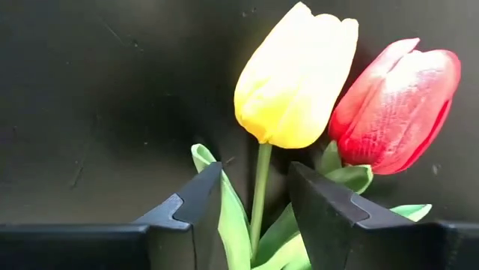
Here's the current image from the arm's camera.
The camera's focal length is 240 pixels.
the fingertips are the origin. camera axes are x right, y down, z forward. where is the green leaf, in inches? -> (-0.6, 0.6, -0.2)
